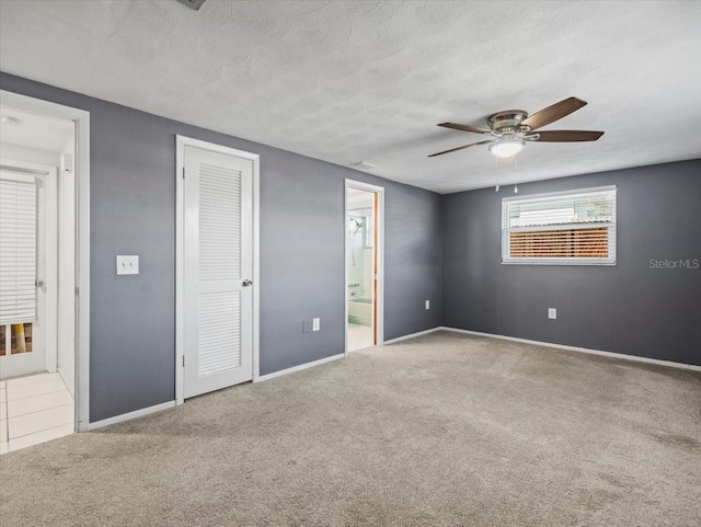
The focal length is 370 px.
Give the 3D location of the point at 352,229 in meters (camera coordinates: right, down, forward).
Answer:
(0.03, -0.71, 7.68)

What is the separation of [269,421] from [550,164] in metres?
4.11

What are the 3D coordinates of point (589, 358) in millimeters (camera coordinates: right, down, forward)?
(2939, 1170, 4531)

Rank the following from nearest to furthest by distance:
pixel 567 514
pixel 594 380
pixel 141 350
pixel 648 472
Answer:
pixel 567 514 < pixel 648 472 < pixel 141 350 < pixel 594 380

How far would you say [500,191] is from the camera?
5660 mm

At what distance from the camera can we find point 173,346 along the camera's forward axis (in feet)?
10.1

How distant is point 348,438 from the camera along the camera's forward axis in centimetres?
252

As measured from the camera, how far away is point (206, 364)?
3305mm

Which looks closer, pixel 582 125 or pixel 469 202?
pixel 582 125

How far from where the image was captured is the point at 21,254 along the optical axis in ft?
12.4

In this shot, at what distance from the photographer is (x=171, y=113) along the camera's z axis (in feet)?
9.57

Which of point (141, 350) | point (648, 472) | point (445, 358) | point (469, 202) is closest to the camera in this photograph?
point (648, 472)

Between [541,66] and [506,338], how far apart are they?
4315mm

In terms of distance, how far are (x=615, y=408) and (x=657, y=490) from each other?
3.94 feet

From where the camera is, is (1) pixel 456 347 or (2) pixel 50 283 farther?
(1) pixel 456 347

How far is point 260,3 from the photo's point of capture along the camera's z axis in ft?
5.38

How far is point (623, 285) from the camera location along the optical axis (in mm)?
4602

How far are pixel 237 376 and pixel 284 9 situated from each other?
9.85 ft

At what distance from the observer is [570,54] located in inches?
78.2

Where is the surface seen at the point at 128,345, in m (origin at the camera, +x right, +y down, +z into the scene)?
(-1.69, 0.63, 2.81)

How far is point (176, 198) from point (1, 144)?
2.03 metres

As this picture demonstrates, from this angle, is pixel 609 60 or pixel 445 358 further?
pixel 445 358

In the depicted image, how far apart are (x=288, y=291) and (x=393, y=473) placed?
225 centimetres
